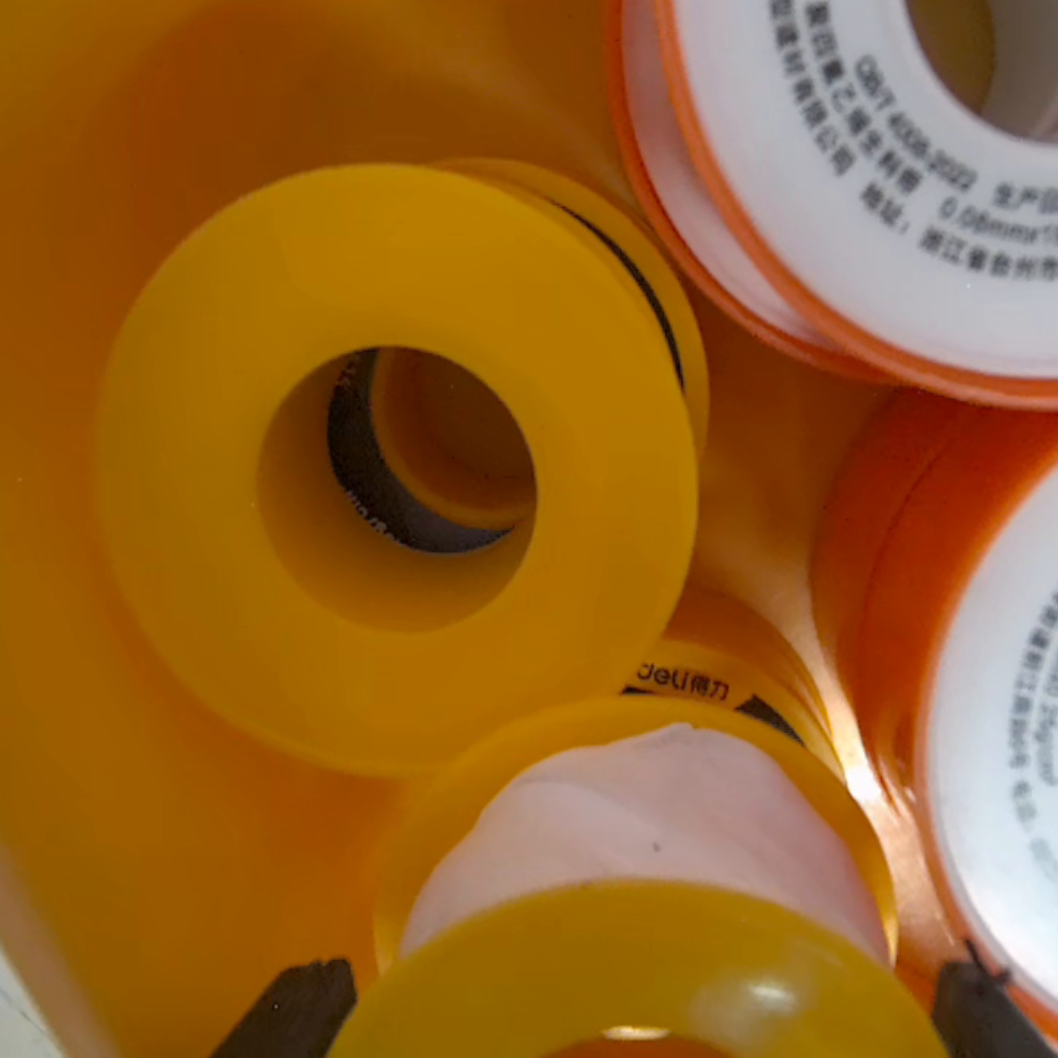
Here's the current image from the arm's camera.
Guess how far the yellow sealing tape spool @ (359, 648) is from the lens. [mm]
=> about 96 mm
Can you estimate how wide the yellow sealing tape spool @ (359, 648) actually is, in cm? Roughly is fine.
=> about 6 cm
